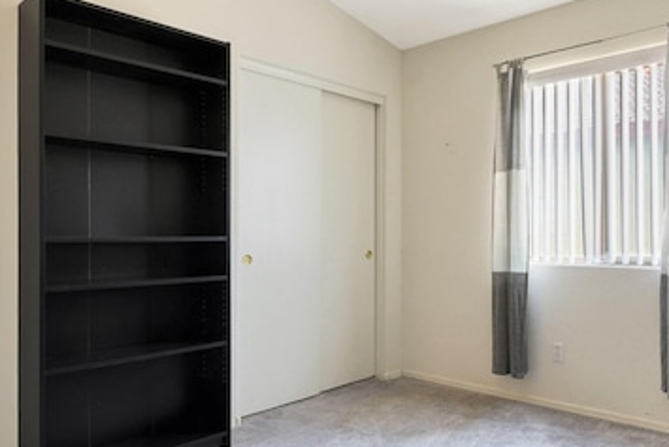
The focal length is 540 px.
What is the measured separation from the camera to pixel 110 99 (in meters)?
2.90

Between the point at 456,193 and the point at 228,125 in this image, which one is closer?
the point at 228,125

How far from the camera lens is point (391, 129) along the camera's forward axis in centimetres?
415

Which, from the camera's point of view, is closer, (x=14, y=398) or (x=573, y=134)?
(x=14, y=398)

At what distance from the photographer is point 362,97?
402 cm

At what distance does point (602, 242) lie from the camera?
117 inches

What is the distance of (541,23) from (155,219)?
2.58 metres

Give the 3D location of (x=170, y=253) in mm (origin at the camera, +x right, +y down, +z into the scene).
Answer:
(-830, 164, 3052)

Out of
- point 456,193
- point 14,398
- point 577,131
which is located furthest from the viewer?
point 456,193

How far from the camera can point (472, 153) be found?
3688 mm

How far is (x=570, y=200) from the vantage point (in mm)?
3158

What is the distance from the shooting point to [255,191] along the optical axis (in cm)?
346

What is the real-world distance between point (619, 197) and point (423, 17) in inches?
71.2

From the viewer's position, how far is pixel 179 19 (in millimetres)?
3120

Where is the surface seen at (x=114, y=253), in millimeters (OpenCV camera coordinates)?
(-1044, 154, 2888)

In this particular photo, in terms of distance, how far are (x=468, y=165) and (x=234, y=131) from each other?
156 centimetres

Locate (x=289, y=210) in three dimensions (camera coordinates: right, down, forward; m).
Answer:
(-0.26, -0.08, 3.63)

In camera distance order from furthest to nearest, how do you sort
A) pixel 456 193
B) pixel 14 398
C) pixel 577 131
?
1. pixel 456 193
2. pixel 577 131
3. pixel 14 398

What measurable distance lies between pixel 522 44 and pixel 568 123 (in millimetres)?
638

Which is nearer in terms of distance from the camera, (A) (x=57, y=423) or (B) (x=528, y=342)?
(A) (x=57, y=423)

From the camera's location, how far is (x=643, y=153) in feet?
9.09

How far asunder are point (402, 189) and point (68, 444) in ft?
8.59

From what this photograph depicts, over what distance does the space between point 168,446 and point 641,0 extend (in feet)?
11.2
